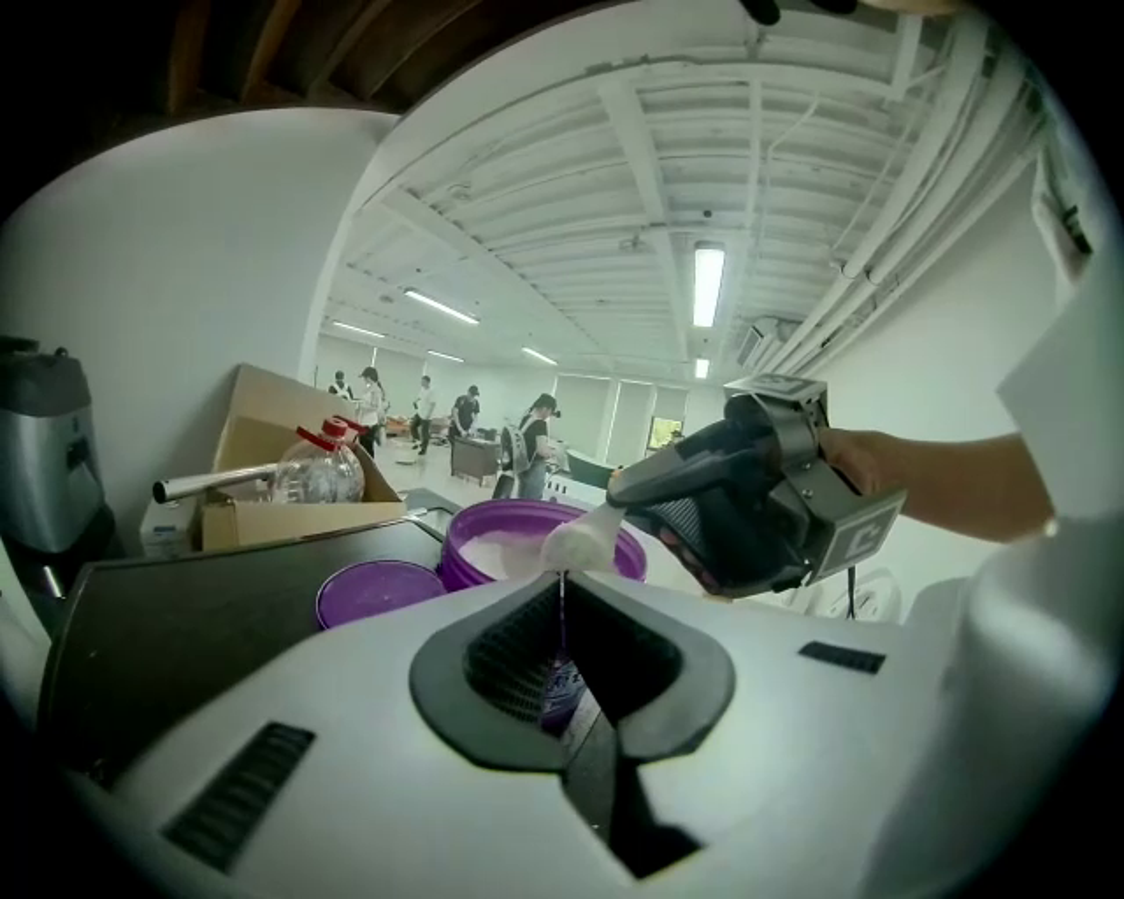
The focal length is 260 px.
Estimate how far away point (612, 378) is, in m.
4.97
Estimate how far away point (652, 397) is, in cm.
477.9
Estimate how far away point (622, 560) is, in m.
0.23
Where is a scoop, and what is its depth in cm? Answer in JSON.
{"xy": [583, 545], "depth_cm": 16.3}
